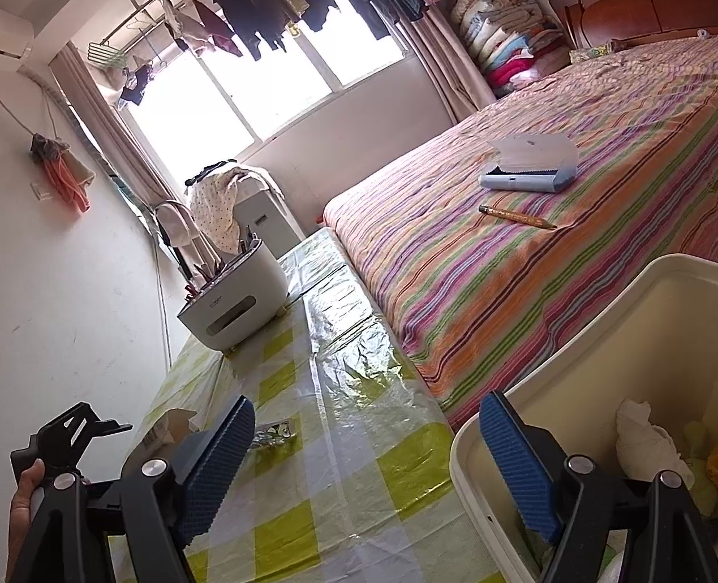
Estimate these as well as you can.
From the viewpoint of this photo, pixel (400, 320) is 38.5cm away.
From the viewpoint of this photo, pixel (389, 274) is 49.3cm away.
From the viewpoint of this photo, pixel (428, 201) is 63.5cm away.
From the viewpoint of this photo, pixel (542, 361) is 27.3cm away.
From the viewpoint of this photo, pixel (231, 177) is 207.0cm away.
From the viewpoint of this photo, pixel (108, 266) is 111.3cm away.
